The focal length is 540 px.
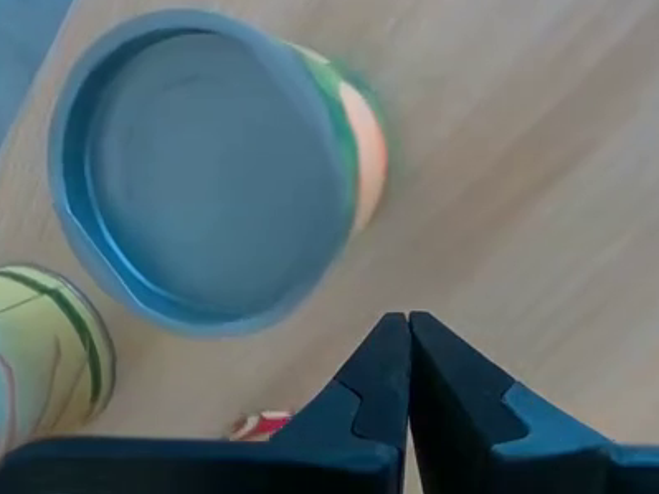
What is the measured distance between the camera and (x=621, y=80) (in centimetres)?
13.2

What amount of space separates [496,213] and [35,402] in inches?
5.87

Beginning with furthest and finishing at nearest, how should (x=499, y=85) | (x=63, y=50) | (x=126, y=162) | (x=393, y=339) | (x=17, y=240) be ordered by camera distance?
(x=17, y=240) > (x=63, y=50) > (x=499, y=85) > (x=126, y=162) > (x=393, y=339)

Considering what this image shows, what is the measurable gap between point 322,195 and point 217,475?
0.259 feet

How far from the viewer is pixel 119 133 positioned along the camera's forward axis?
11.6 centimetres

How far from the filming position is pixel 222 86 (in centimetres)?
10.8

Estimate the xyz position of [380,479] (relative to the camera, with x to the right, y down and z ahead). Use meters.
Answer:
(0.003, 0.015, 0.035)

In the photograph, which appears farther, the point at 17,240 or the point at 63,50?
the point at 17,240

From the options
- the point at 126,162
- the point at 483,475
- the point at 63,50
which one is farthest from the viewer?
the point at 63,50

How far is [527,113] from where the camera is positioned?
14.0cm

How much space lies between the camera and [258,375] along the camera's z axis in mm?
183

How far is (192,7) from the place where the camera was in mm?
157

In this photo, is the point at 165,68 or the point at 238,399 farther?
the point at 238,399

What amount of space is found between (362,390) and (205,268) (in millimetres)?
61

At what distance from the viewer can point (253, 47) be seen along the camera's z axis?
0.102 meters

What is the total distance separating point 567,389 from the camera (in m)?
0.155

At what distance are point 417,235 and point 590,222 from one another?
4.8 cm

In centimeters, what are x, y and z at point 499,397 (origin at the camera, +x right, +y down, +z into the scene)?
(2.2, 1.9, 6.8)

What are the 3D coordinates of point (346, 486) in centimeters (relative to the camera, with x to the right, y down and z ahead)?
(0.1, 1.6, 3.5)

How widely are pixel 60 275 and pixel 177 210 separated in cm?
10.0

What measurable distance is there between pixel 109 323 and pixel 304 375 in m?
0.074

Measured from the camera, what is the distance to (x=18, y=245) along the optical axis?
19.5 cm
